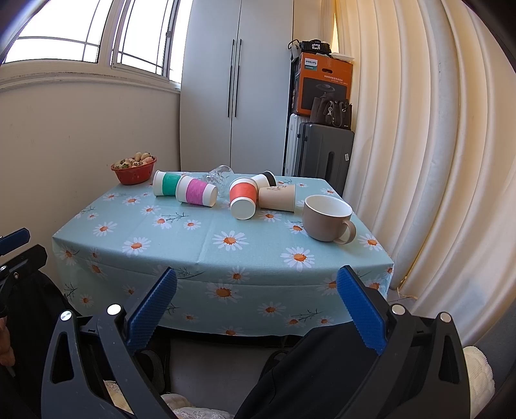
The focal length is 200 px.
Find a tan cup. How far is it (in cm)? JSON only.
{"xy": [277, 198], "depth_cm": 45.8}
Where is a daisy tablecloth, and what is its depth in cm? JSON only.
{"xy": [206, 238], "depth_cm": 36.6}
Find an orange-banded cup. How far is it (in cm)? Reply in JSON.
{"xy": [243, 197], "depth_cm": 41.5}
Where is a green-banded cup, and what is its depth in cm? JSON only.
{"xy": [167, 183], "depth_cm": 49.5}
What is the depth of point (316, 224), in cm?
35.8
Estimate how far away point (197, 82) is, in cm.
143.2
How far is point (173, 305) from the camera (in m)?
0.35
